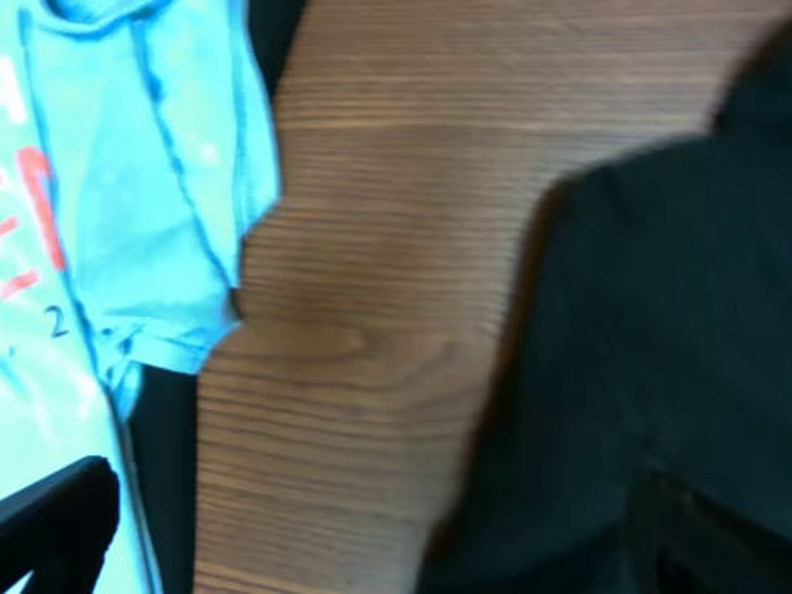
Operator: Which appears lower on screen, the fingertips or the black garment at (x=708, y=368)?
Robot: The fingertips.
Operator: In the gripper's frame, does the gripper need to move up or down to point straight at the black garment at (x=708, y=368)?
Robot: Down.
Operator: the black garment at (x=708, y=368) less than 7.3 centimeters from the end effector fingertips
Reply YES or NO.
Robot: NO.
